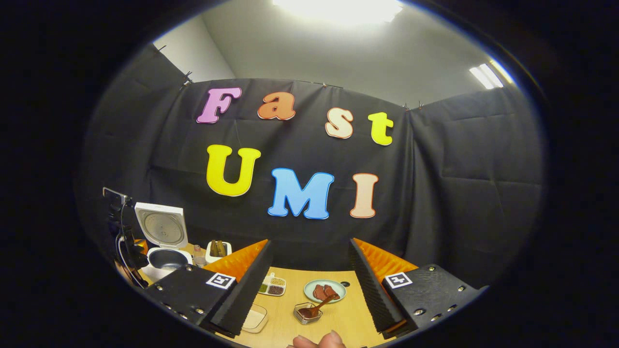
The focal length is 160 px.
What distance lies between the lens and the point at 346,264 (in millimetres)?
839

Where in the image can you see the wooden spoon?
[322, 303]

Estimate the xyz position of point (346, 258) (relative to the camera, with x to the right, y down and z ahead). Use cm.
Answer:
(22.3, 59.1, 84.2)

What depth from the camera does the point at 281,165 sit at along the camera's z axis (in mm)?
833

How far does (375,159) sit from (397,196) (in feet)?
1.04

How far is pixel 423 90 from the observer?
57.39 inches

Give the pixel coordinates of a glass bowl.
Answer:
[305, 313]

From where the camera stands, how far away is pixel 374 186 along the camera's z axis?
89.9 cm

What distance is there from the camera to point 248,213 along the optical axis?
0.79 metres

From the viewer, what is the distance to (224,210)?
0.76m

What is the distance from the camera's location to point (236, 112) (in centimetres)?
80.4

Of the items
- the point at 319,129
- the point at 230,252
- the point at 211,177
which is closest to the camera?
the point at 230,252

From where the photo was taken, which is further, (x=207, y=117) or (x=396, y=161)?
(x=396, y=161)

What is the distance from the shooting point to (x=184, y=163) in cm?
71.3

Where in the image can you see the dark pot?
(166, 260)

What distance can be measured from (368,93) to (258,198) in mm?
2262

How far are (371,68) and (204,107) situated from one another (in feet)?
6.56

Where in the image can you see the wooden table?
(348, 316)

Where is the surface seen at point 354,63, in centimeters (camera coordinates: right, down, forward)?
(57.6, -167.7, 145.9)

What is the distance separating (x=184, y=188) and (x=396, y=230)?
1397mm
